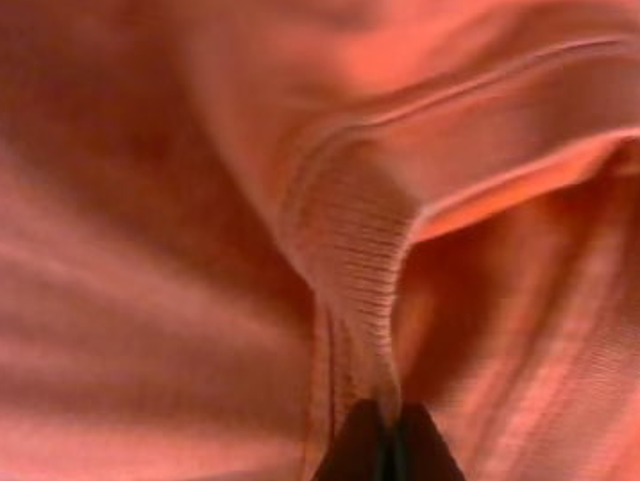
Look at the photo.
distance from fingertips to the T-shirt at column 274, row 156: 6.6cm.
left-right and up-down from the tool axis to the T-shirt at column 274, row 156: Left 2.5cm and up 2.9cm.
